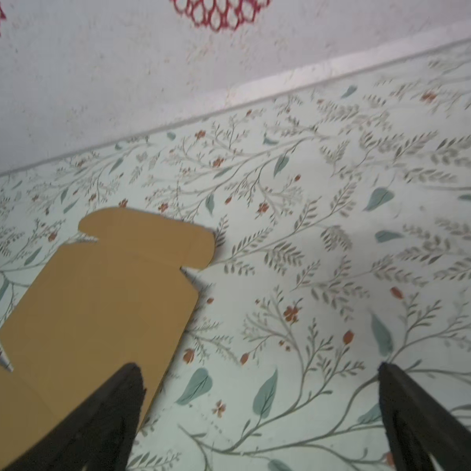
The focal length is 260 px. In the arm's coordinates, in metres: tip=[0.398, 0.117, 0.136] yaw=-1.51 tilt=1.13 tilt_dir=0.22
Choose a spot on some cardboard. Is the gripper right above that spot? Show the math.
Cardboard: pixel (103, 311)
Spot straight below the gripper: (317, 410)
Offset right in the picture ≈ -0.224 m
Offset up in the picture ≈ 0.089 m
Picture right, in the arm's axes = (cos(yaw), sin(yaw)) = (cos(-1.51), sin(-1.51)) = (0.061, -0.998)
Picture up, in the arm's axes = (-sin(yaw), cos(yaw)) = (0.998, 0.061)
Move = offset right × picture right + offset up × picture up = -0.224 × (0.061, -0.998) + 0.089 × (0.998, 0.061) = (0.075, 0.229) m
New position = tip + move = (0.398, 0.117) + (0.075, 0.229) = (0.473, 0.346) m
Length of the move = √(0.075² + 0.229²) = 0.241 m
Lined up (within 0.02 m)? 0.241 ≥ 0.02, so no
